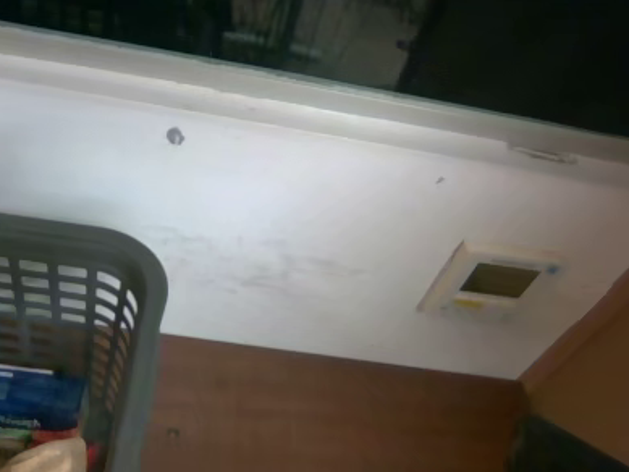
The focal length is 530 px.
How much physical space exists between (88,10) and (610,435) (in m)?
0.771

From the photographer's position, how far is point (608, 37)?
551mm

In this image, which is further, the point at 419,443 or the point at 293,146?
the point at 419,443

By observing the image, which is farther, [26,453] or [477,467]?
[477,467]

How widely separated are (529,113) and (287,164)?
0.265 metres

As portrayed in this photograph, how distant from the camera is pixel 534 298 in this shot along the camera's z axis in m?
0.710

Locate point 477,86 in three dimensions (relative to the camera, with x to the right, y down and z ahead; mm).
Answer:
(164, -152, 567)

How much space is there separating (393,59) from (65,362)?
479mm

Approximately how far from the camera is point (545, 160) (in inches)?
22.18

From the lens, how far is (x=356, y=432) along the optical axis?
2.332 ft

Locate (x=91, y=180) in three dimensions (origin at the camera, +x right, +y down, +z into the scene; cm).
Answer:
(-23.6, -5.9, 53.0)

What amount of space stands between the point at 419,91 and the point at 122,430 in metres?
0.430

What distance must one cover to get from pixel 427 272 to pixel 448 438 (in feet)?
0.832

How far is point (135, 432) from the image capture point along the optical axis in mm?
342

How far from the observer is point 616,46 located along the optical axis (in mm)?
557

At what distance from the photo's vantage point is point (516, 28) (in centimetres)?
53.5

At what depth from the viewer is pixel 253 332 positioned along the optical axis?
2.419ft

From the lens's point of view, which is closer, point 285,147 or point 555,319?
point 285,147

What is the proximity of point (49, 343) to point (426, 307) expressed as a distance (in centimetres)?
46.1

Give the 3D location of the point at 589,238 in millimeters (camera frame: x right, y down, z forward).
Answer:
(306, 3, 638)

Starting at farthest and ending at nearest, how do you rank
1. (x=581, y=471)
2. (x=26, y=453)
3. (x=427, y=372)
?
(x=427, y=372) → (x=26, y=453) → (x=581, y=471)

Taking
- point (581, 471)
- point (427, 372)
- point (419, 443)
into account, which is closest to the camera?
point (581, 471)

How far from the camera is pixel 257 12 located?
1.638ft
